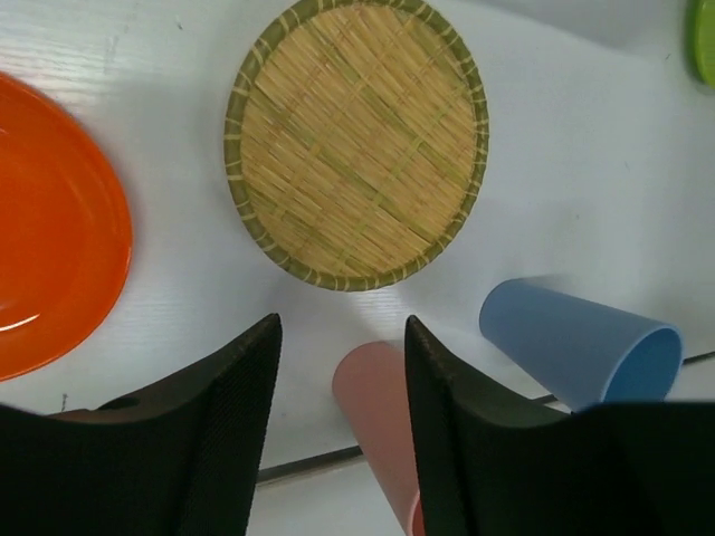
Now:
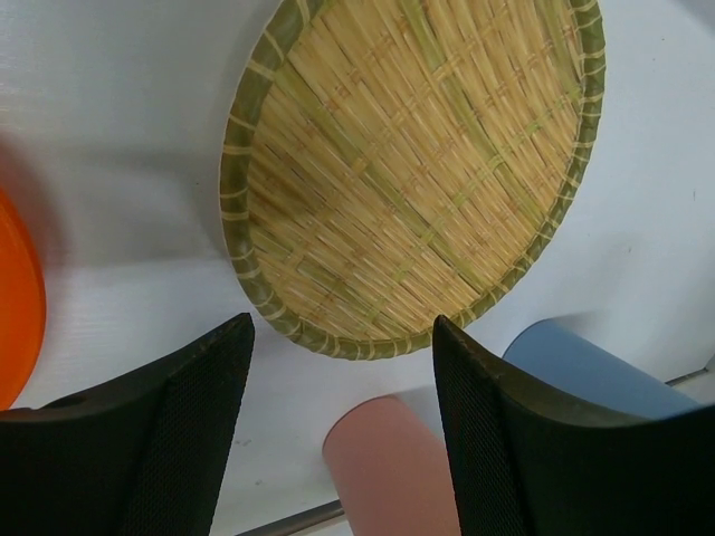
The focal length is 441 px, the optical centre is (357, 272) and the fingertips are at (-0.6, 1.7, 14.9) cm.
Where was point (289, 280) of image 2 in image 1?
[278, 226]
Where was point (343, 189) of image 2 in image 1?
[306, 165]
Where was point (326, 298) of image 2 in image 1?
[306, 242]
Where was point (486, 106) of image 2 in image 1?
[398, 104]
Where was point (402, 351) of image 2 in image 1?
[372, 286]
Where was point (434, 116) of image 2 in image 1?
[361, 114]
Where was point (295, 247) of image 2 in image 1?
[278, 204]
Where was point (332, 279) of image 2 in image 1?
[309, 229]
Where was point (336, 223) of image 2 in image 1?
[305, 189]
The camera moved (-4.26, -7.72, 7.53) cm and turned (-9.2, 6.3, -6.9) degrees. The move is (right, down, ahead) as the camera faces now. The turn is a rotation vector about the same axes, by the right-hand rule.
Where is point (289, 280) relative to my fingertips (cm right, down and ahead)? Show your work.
Same point in image 1: (278, 226)
Lens distortion: small
With the camera's turn undone = (278, 226) rotated by (9.2, -6.3, 6.9) degrees = (234, 138)
Shift in y = 138 - 280 = -142 px
Pixels from centre = 138 - 272 = -134 px
Depth = (focal length · move down - pixels from centre · move ahead) / shift = (441 · (-7.72) - (-134) · 7.53) / (-142) = (-3404.52 - (-1009.02)) / (-142) = -2395.5 / (-142) = 16.9 cm
Right of the camera = (x - centre x) · depth / focal length = (289 - 357) · 16.9 / 441 = -2.6 cm
Down from the camera = (y - centre y) · depth / focal length = (280 - 272) · 16.9 / 441 = 0.3 cm
From the fingertips = (right, down, depth) - fingertips = (-2.6, 0.3, 16.9) - (-0.6, 1.7, 14.9) = (-2.0, -1.4, 2.0) cm
Would the fingertips close on that exact spot? no
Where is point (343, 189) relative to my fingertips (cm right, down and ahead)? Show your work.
Same point in image 1: (306, 165)
Lens distortion: small
With the camera's turn undone = (306, 165) rotated by (9.2, -6.3, 6.9) degrees = (271, 75)
Shift in y = 75 - 189 = -114 px
Pixels from centre = 75 - 272 = -197 px
Depth = (focal length · move down - pixels from centre · move ahead) / shift = (441 · (-7.72) - (-197) · 7.53) / (-114) = (-3404.52 - (-1483.41)) / (-114) = -1921.11 / (-114) = 16.9 cm
Right of the camera = (x - centre x) · depth / focal length = (343 - 357) · 16.9 / 441 = -0.5 cm
Down from the camera = (y - centre y) · depth / focal length = (189 - 272) · 16.9 / 441 = -3.2 cm
From the fingertips = (right, down, depth) - fingertips = (-0.5, -3.2, 16.9) - (-0.6, 1.7, 14.9) = (0.1, -4.9, 2.0) cm
Would the fingertips close on that exact spot? no
